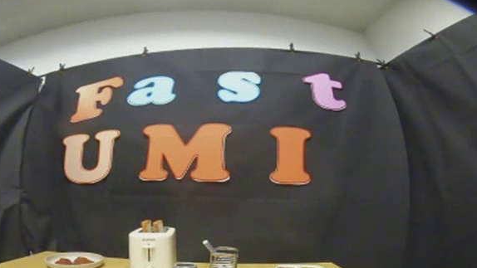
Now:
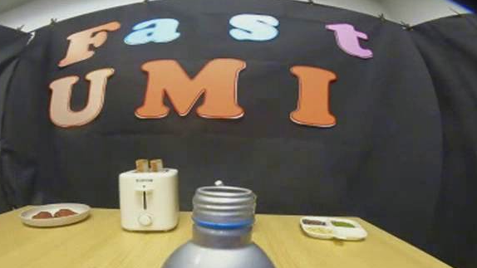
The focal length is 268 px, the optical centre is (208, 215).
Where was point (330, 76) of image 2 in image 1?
[305, 134]
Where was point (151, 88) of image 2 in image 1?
[152, 152]
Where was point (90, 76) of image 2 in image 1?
[100, 136]
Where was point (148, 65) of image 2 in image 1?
[148, 129]
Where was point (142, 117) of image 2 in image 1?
[145, 179]
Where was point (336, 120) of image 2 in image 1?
[310, 178]
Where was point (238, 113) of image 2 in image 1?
[225, 176]
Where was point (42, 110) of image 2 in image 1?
[57, 164]
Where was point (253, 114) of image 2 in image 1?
[237, 176]
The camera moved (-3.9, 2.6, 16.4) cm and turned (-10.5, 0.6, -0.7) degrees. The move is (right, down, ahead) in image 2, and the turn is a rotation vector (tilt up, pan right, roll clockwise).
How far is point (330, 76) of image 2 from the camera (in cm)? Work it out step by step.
Same point in image 1: (305, 134)
Lens distortion: too large to triangulate
Depth: about 75.2 cm
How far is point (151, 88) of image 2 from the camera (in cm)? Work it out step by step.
Same point in image 1: (152, 152)
Lens distortion: too large to triangulate
Depth: about 83.1 cm
